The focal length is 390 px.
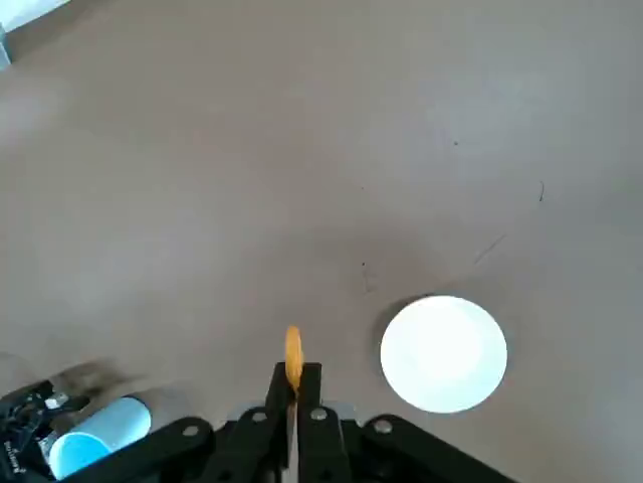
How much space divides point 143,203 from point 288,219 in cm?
17.2

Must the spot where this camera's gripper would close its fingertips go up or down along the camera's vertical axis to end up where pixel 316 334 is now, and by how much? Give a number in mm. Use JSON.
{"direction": "down", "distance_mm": 48}

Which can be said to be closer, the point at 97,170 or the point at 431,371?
the point at 431,371

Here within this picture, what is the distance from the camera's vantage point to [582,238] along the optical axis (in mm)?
390

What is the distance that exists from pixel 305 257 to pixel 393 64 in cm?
21.9

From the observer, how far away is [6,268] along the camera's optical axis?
481mm

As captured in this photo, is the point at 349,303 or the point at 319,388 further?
the point at 349,303

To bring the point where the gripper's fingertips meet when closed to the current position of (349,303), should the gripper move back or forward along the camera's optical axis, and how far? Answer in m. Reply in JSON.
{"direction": "forward", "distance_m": 0.275}

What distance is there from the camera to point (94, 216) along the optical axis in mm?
457

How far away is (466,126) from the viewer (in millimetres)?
391

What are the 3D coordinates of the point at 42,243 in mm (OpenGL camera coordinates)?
(-342, 0, -471)

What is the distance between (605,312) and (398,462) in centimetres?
40.8

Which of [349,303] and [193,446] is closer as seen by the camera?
[193,446]

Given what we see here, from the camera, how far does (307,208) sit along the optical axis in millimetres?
423

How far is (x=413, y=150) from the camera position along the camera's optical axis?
40.1 cm

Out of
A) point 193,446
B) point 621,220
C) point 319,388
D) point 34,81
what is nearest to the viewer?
point 193,446

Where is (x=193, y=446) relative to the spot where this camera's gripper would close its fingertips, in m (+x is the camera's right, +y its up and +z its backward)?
(-0.024, 0.004, 0.058)

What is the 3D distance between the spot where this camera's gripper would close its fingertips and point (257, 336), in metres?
0.306

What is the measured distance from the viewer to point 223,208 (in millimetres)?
436

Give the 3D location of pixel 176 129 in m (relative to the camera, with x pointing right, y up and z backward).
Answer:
(-0.163, 0.127, -0.431)

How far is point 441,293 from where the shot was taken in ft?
1.365

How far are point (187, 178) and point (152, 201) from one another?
0.051 m

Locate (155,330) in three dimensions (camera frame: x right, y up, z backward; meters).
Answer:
(-0.201, -0.105, -0.466)

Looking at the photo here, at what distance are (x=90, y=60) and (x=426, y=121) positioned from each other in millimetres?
378

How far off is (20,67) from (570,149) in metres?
0.607

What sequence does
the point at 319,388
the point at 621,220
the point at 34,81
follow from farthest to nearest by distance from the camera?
the point at 34,81, the point at 621,220, the point at 319,388

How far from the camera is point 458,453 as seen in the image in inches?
3.59
